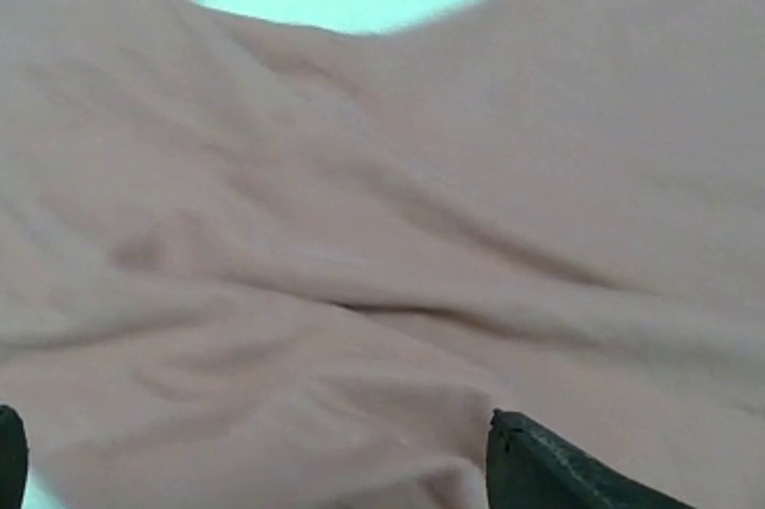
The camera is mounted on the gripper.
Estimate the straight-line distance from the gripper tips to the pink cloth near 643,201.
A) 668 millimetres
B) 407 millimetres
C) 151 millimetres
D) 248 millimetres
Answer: D)
